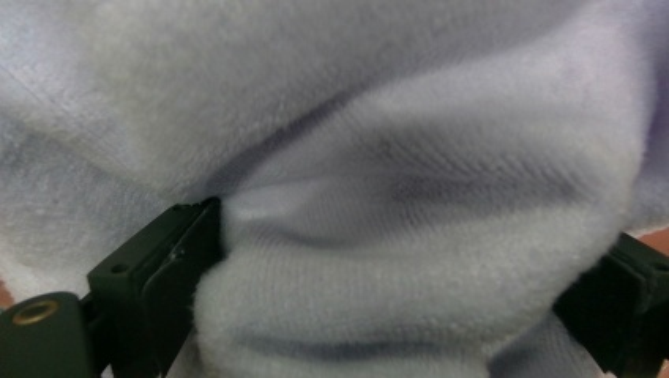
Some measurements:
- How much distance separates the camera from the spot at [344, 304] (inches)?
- 2.6 in
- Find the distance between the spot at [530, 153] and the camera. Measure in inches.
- 2.5 in
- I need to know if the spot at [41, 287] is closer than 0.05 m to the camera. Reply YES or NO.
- NO
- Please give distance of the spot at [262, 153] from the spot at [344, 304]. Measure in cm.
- 3.7 cm
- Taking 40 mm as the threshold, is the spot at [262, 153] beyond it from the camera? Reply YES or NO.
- YES
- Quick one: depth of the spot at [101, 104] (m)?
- 0.076 m
